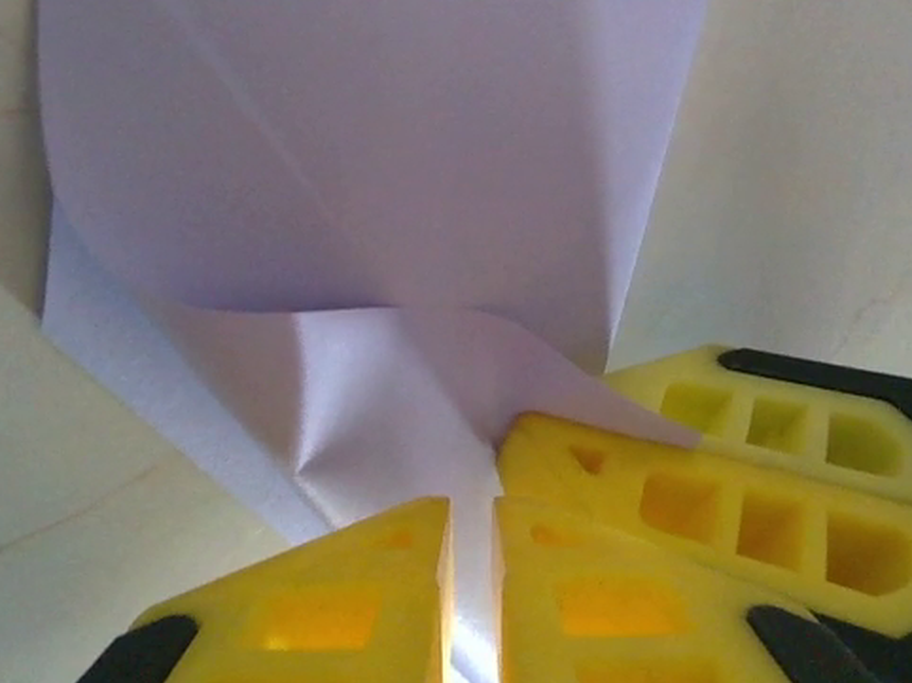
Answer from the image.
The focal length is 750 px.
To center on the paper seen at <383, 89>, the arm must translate left.
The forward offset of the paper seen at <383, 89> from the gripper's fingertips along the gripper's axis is 0.025 metres.
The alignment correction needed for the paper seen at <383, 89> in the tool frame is 0.011 metres left and 0.050 metres up.
